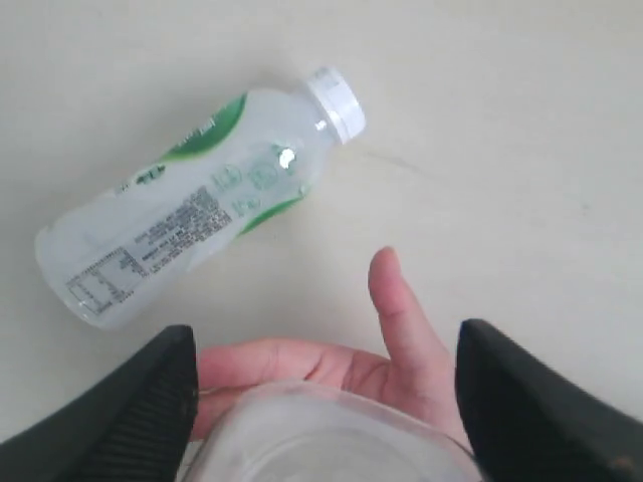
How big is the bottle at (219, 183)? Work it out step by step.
True size ≈ 17.5 cm
Opposite edges: (57, 293), (353, 94)
Apparent size = sqrt((353 - 57)^2 + (293 - 94)^2) = 357 px
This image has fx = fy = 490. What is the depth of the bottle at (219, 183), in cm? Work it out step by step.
Depth = focal length * true size / apparent size = 490 * 17.5 / 357 = 24.0 cm
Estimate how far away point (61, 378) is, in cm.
29.8
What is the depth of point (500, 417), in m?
0.10
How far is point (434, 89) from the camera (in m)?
0.30
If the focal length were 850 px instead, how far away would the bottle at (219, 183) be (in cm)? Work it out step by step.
Depth = focal length * true size / apparent size = 850 * 17.5 / 357 = 41.7 cm
